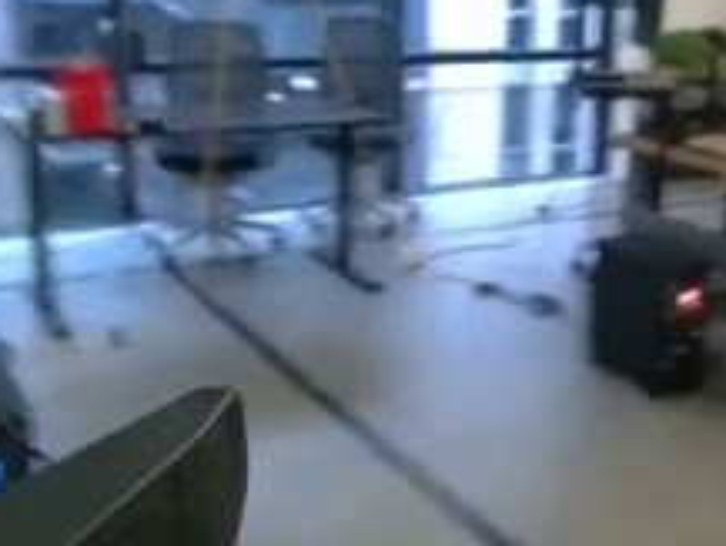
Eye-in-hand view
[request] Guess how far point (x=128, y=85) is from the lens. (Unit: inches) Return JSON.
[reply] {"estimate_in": 192.4}
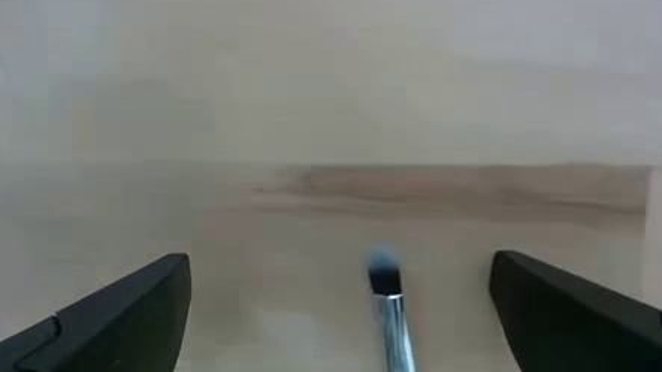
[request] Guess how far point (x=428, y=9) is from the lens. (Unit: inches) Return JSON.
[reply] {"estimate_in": 4.2}
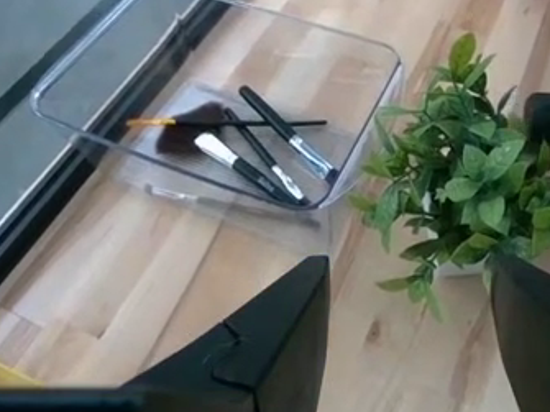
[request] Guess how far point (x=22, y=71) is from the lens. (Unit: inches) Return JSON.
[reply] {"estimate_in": 73.4}
